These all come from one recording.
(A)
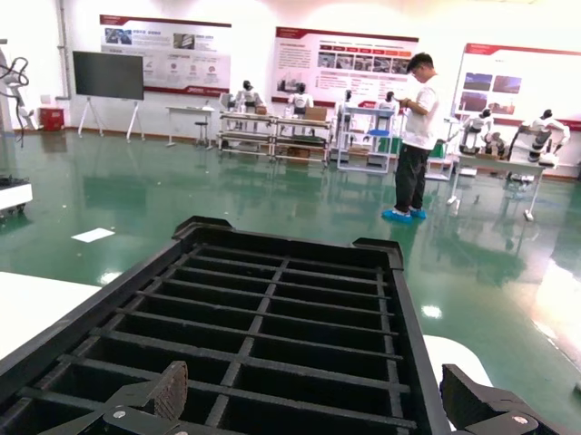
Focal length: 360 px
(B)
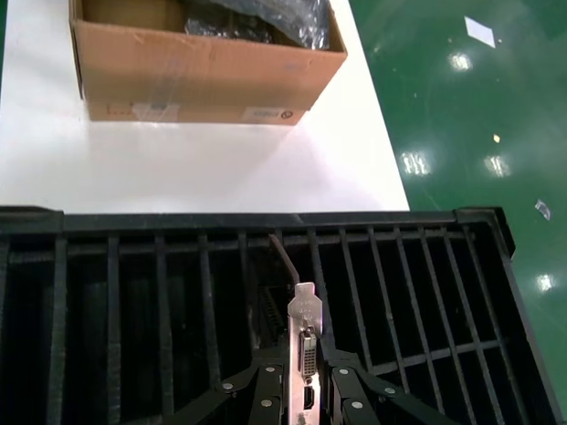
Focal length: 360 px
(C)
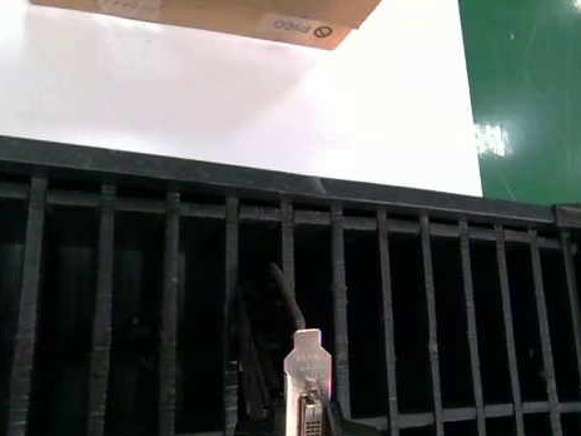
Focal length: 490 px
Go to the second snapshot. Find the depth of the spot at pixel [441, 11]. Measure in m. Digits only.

2.308

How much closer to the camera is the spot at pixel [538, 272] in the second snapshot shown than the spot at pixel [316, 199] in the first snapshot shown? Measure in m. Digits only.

2.358

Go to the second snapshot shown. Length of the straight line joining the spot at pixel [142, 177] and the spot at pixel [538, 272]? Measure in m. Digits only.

2.048

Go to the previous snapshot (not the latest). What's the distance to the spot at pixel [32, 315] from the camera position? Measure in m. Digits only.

0.332

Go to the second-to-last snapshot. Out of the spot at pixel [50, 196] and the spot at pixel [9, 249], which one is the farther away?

spot at pixel [50, 196]

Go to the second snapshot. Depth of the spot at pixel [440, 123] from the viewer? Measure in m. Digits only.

1.914

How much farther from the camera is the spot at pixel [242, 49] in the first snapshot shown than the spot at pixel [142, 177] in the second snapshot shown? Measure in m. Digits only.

5.711

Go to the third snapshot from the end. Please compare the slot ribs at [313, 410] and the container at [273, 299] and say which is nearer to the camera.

slot ribs

